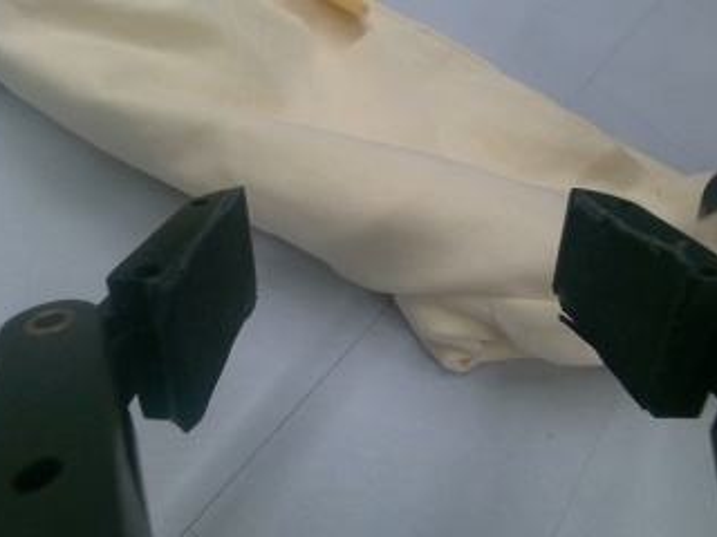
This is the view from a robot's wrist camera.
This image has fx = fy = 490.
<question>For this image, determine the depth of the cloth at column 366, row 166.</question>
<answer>Roughly 6.3 in from the viewpoint.</answer>
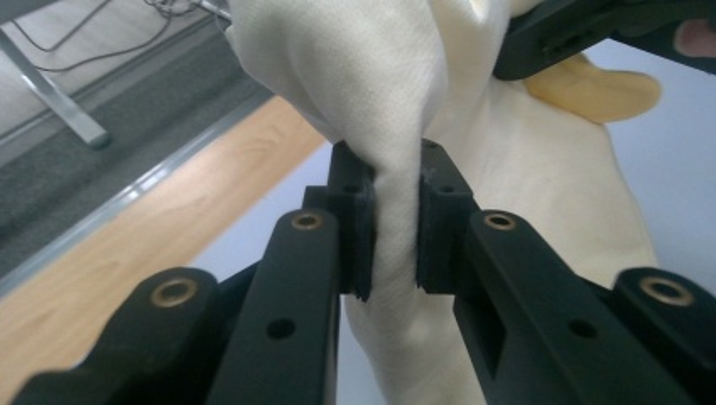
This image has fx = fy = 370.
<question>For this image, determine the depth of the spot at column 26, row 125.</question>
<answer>Roughly 47.1 in from the viewpoint.</answer>
